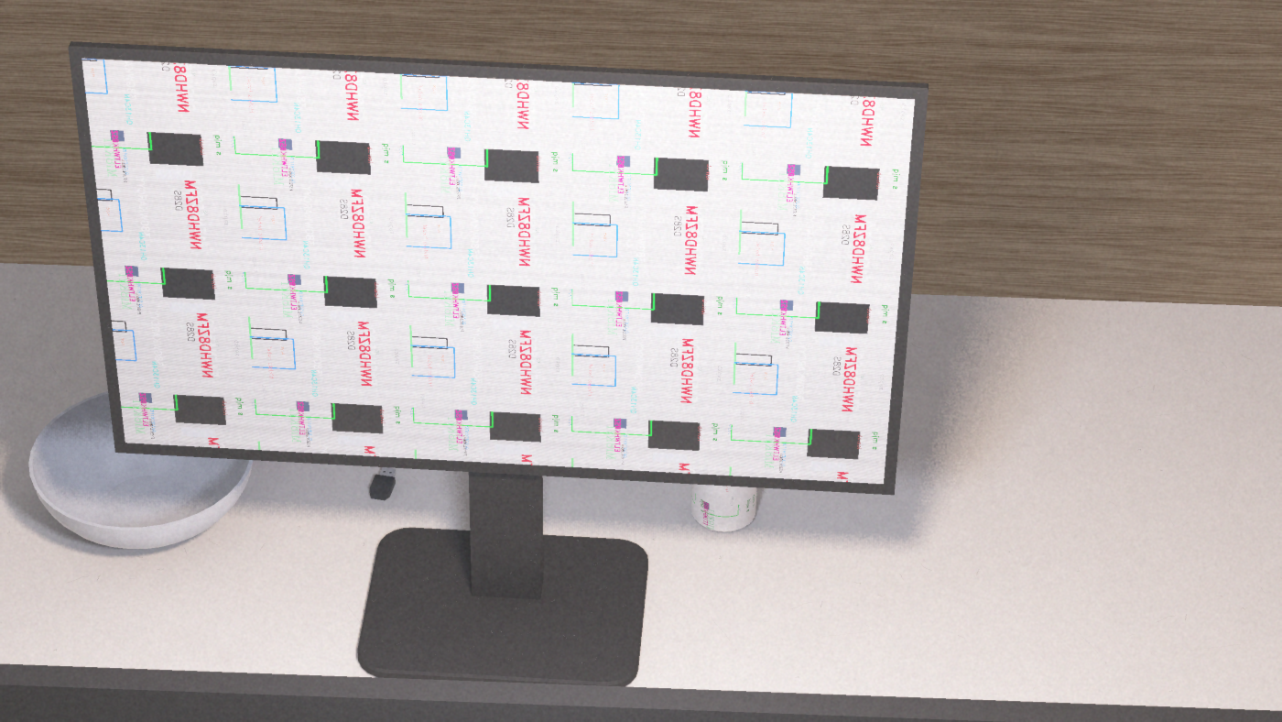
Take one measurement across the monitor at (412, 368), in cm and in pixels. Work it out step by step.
Actual span: about 59.8 cm
Endpoints: (103, 353), (902, 392)
Span in pixels = sqrt((902 - 103)^2 + (392 - 353)^2) = 800 px
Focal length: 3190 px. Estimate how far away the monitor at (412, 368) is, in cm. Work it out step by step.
Depth = focal length * actual span / span in pixels = 3190 * 59.8 / 800 = 238.5 cm
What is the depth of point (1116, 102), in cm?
451.1
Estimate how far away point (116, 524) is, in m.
2.608
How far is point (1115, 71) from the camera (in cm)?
457.2
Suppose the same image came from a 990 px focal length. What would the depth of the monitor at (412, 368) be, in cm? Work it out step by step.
Depth = focal length * actual span / span in pixels = 990 * 59.8 / 800 = 74.0 cm
